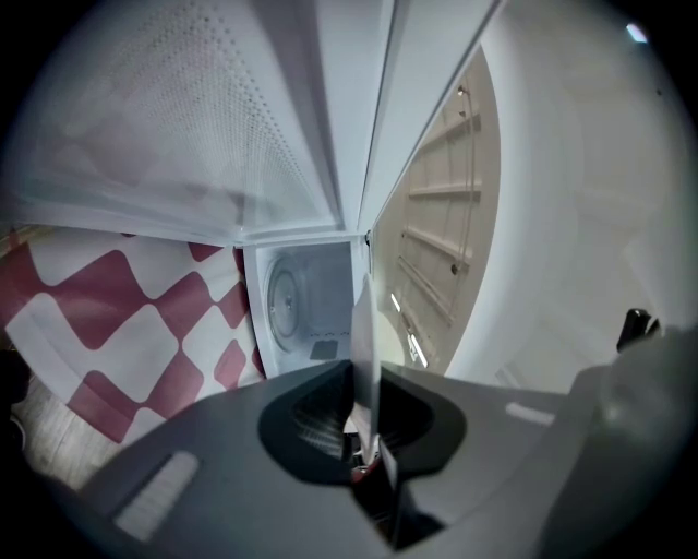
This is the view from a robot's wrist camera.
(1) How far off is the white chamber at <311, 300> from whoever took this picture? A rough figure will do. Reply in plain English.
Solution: About 536 mm.
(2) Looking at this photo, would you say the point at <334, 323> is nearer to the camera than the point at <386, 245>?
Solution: Yes
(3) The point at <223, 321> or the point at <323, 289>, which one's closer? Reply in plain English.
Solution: It looks like the point at <223, 321> is nearer.
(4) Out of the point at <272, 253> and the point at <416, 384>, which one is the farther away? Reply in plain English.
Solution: It's the point at <272, 253>.
